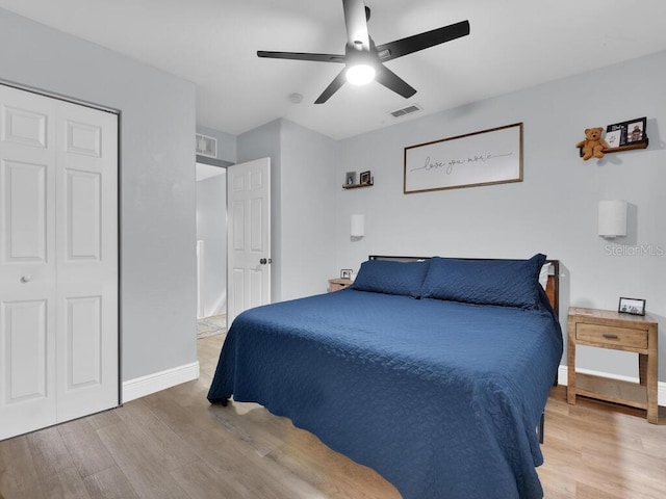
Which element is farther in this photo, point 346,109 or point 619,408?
point 346,109

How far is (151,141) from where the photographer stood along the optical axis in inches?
100

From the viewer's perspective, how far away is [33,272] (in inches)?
80.2

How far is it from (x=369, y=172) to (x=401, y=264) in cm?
145

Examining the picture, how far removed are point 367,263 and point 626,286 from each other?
2.05 meters

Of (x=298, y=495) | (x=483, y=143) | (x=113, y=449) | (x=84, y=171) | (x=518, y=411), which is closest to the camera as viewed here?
(x=518, y=411)

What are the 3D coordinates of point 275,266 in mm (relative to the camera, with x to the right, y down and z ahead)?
(-649, 193, 3711)

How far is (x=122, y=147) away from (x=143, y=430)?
76.0 inches

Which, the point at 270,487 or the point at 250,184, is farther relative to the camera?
the point at 250,184

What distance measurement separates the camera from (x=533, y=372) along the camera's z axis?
4.77ft

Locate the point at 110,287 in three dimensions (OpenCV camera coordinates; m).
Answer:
(-1.58, 0.27, 2.36)

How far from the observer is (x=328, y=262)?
425 cm

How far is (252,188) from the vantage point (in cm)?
381

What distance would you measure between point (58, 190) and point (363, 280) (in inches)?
94.7

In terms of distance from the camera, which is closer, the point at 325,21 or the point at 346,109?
the point at 325,21

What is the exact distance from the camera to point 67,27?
2113 millimetres

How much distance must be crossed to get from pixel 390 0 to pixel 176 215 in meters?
2.13

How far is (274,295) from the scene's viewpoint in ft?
12.2

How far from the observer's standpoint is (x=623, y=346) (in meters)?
2.22

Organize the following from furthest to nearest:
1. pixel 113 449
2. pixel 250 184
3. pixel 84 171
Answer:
pixel 250 184
pixel 84 171
pixel 113 449

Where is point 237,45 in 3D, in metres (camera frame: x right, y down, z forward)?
(-0.67, -1.43, 2.31)

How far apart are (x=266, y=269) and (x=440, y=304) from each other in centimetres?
194

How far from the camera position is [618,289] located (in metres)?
2.54
